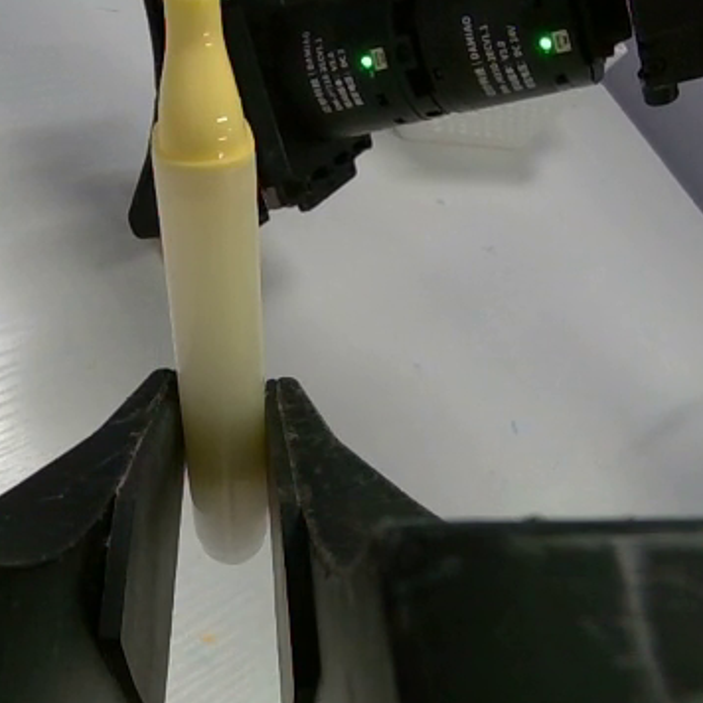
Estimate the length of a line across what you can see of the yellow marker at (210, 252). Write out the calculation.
Actual span ≈ 1.4 cm
Edge pixels: (164, 256), (257, 249)
Apparent span = sqrt((257 - 164)^2 + (256 - 249)^2) = 93 px
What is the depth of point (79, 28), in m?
0.416
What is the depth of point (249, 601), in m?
0.046
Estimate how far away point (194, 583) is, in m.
0.100
